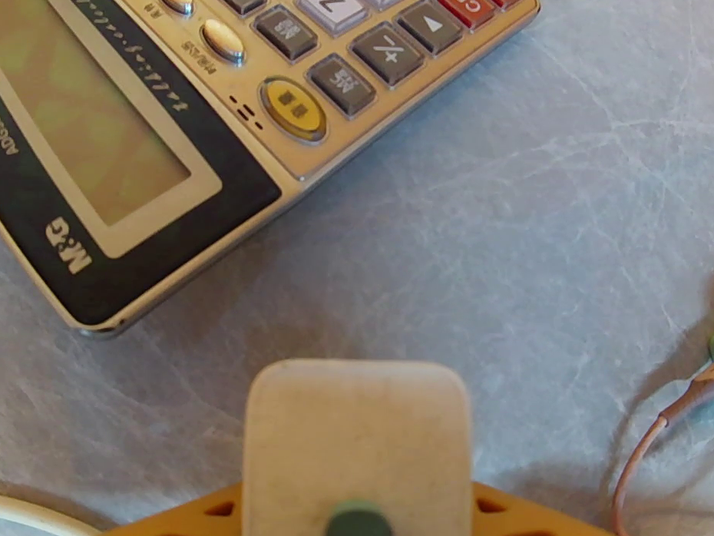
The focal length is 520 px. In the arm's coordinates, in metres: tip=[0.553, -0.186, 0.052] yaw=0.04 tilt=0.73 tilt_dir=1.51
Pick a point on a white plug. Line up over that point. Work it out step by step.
White plug: pixel (355, 444)
Where the gripper would land: (314, 480)
Gap right in the image ≈ 0.002 m
Gap up in the image ≈ 0.011 m
Image right, in the arm's axes = (cos(yaw), sin(yaw)) = (cos(0.04), sin(0.04)) = (0.999, 0.040)
Image up, in the arm's axes = (-sin(yaw), cos(yaw)) = (-0.040, 0.999)
Move = gap right · image right + gap up · image up = 0.002 · (0.999, 0.040) + 0.011 · (-0.040, 0.999) = (0.002, 0.011) m
Target = tip + move = (0.553, -0.186) + (0.002, 0.011) = (0.555, -0.175) m
Length of the move = √(0.002² + 0.011²) = 0.011 m
Lined up to begin with (within 0.02 m)? 0.011 < 0.02, so yes
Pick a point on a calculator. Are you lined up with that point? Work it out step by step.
Calculator: pixel (217, 60)
Where the gripper would land: (314, 480)
Gap right in the image ≈ -0.024 m
Gap up in the image ≈ 0.097 m
Image right, in the arm's axes = (cos(yaw), sin(yaw)) = (cos(0.04), sin(0.04)) = (0.999, 0.040)
Image up, in the arm's axes = (-sin(yaw), cos(yaw)) = (-0.040, 0.999)
Move = gap right · image right + gap up · image up = -0.024 · (0.999, 0.040) + 0.097 · (-0.040, 0.999) = (-0.028, 0.096) m
Target = tip + move = (0.553, -0.186) + (-0.028, 0.096) = (0.525, -0.090) m
Length of the move = √((-0.028)² + 0.096²) = 0.100 m
Lined up (within 0.02 m)? 0.100 ≥ 0.02, so no
